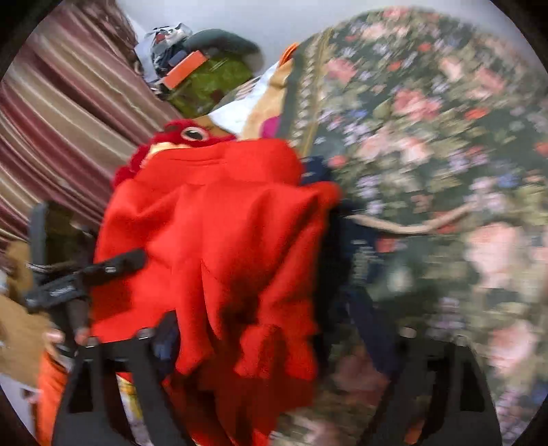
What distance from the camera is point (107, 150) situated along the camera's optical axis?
1046 mm

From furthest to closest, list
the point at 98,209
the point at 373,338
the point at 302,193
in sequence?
the point at 98,209 > the point at 302,193 > the point at 373,338

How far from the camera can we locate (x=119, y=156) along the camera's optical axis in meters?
1.12

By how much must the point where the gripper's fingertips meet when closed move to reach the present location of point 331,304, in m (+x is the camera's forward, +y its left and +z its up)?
(0.039, -0.046, -0.025)

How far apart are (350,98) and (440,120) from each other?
0.14m

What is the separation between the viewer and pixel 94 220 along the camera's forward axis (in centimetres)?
113.3

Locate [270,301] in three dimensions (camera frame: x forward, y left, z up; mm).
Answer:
(105, 3, -36)

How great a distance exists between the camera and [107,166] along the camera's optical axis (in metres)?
1.08

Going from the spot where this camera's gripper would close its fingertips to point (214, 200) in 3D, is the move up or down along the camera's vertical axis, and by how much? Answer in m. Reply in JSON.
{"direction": "up", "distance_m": 0.055}

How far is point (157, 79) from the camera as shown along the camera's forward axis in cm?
107.5

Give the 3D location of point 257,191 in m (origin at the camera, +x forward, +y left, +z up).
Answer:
(0.110, 0.010, 0.021)

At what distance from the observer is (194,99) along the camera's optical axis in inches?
43.24

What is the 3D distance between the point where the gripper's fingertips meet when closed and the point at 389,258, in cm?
9.8

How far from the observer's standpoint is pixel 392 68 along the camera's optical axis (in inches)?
8.18

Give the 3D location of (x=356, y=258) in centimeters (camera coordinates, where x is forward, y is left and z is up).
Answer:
(17.2, -6.9, -2.3)

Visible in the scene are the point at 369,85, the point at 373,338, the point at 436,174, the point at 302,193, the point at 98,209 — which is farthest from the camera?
the point at 98,209

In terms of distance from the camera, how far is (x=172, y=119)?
1.28 m

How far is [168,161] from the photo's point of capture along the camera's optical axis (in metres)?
0.19

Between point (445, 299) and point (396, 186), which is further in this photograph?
point (396, 186)

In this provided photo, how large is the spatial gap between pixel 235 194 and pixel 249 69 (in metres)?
1.62

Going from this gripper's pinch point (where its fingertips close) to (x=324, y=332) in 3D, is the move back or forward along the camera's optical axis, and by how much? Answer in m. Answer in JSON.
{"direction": "forward", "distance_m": 0.035}

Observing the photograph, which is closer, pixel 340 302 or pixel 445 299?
pixel 445 299

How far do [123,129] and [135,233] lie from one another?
5.158 ft

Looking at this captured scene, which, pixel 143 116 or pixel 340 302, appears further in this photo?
pixel 143 116

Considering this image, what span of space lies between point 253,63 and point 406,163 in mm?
1547

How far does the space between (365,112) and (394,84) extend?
65mm

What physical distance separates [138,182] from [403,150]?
26.8cm
